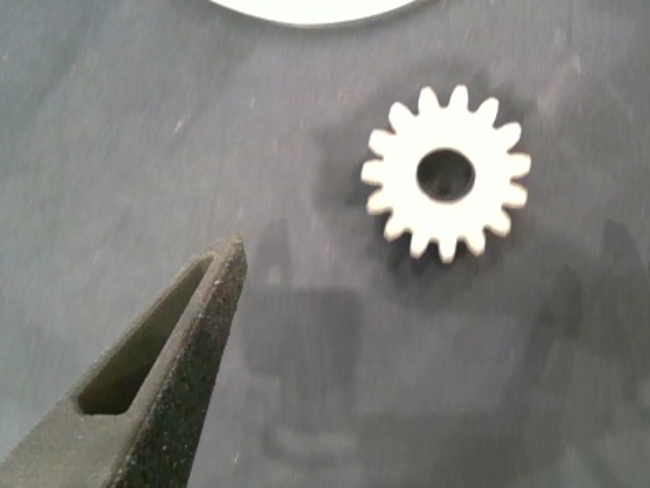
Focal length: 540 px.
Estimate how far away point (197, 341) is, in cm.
9.6
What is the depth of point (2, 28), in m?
0.155
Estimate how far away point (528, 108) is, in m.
0.150
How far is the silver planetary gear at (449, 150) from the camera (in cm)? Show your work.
Actual size ≈ 4.1 cm
Endpoints: (435, 242), (459, 86)
Size in pixels = sqrt((459 - 435)^2 + (242 - 86)^2) = 158 px
Depth = focal length * actual size / size in pixels = 540 * 4.1 / 158 = 14.0 cm
